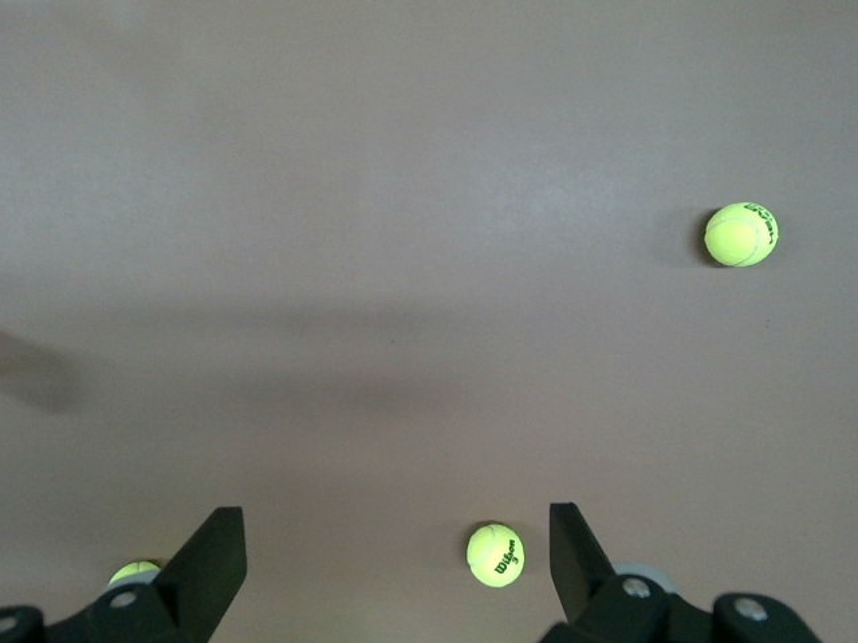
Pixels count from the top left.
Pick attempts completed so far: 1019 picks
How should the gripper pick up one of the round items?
Close the fingers around its middle with gentle, even pressure so it doesn't roll away.

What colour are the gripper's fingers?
Black

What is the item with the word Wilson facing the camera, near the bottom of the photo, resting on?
A plain grey surface

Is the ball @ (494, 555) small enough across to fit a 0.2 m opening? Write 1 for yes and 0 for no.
1

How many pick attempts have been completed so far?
1019 picks have been completed so far.

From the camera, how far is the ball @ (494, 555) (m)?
approximately 0.592 m

